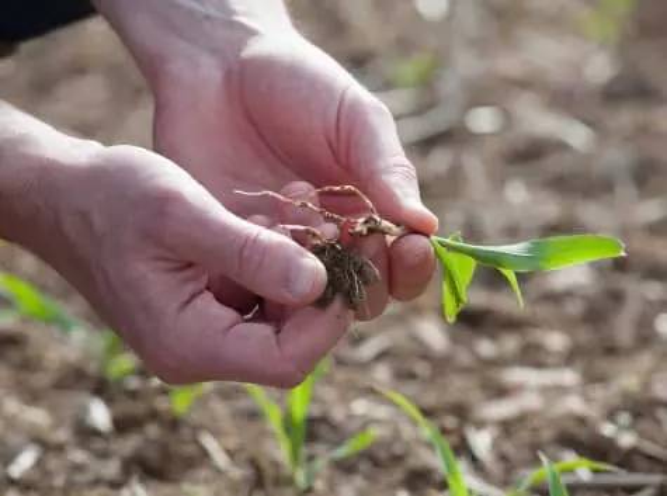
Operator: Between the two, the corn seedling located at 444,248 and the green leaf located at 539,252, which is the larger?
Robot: The corn seedling.
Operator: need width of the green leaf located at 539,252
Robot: About 1.3 centimetres.
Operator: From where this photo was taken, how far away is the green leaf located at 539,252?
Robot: About 80.5 centimetres.
